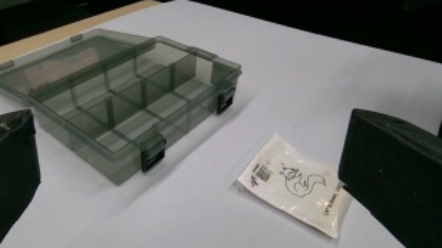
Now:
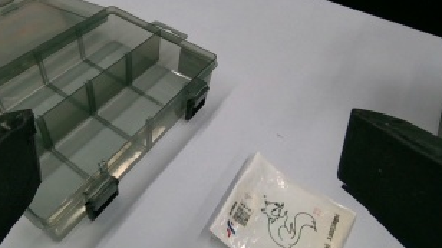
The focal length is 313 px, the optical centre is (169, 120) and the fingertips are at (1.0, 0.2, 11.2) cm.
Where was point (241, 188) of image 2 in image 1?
[263, 155]
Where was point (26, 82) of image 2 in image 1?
[94, 86]
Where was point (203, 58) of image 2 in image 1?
[230, 68]
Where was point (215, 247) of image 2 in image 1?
[242, 195]
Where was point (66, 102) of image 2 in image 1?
[123, 101]
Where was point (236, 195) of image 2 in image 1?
[258, 159]
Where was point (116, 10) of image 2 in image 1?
[162, 39]
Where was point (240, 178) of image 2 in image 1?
[261, 149]
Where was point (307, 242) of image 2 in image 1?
[318, 193]
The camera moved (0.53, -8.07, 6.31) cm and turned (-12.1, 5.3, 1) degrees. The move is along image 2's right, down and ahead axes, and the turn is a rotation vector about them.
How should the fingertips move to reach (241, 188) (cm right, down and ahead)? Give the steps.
In image 1: (263, 155)
Lens distortion: small
Corrected for the turn = (263, 155) rotated by (12.1, -5.3, -1) degrees = (232, 87)
Disparity in y = 87 − 188 = -101 px
Pixels from centre = 87 − 120 = -33 px
Depth = (focal length × move down − pixels from centre × move ahead) ÷ disparity = (313 × (-8.07) − (-33) × 6.31) ÷ (-101) = (-2525.91 − (-208.23)) ÷ (-101) = -2317.68 ÷ (-101) = 22.9 cm
Right of the camera = (x − centre x) × depth ÷ focal length = (241 − 169) × 22.9 ÷ 313 = 5.3 cm
Down from the camera = (y − centre y) × depth ÷ focal length = (188 − 120) × 22.9 ÷ 313 = 5.0 cm
From the fingertips = (right, down, depth) − fingertips = (5.3, 5.0, 22.9) − (1.0, 0.2, 11.2) = (4.3, 4.8, 11.7) cm
Between the fingers? no
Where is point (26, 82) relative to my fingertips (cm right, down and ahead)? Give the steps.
In image 1: (94, 86)
Lens distortion: small
Corrected for the turn = (94, 86) rotated by (12.1, -5.3, -1) degrees = (57, 16)
Disparity in y = 16 − 82 = -66 px
Pixels from centre = 16 − 120 = -104 px
Depth = (focal length × move down − pixels from centre × move ahead) ÷ disparity = (313 × (-8.07) − (-104) × 6.31) ÷ (-66) = (-2525.91 − (-656.24)) ÷ (-66) = -1869.67 ÷ (-66) = 28.3 cm
Right of the camera = (x − centre x) × depth ÷ focal length = (26 − 169) × 28.3 ÷ 313 = -12.9 cm
Down from the camera = (y − centre y) × depth ÷ focal length = (82 − 120) × 28.3 ÷ 313 = -3.4 cm
From the fingertips = (right, down, depth) − fingertips = (-12.9, -3.4, 28.3) − (1.0, 0.2, 11.2) = (-13.9, -3.6, 17.1) cm
Between the fingers? no
